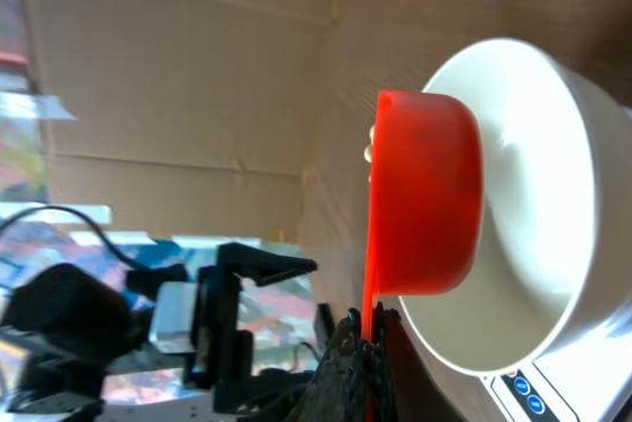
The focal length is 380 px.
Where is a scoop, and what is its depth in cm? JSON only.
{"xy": [427, 168], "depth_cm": 9.3}
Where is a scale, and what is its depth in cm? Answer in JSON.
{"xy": [578, 382], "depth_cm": 21.5}
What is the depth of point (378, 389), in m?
0.07
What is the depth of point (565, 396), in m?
0.22
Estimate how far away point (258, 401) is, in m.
0.29
